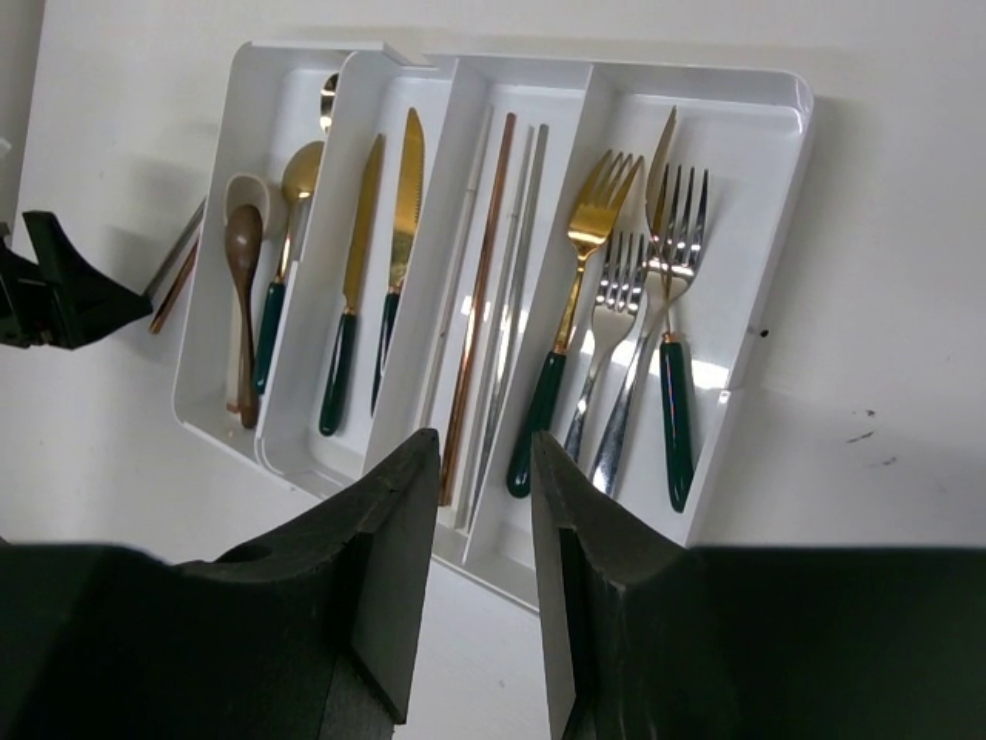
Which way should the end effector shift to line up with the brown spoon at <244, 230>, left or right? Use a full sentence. The lateral correction needed for the brown spoon is to the left.
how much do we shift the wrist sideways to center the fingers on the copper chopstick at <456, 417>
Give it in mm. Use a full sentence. Centering the tool tip on the copper chopstick at <456, 417> calls for a sideways translation of 24 mm to the left.
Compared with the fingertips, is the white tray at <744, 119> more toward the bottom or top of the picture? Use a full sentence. The white tray at <744, 119> is closer to the top edge than the fingertips.
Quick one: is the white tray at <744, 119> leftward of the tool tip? No.
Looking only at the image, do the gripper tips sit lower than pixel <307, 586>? No.
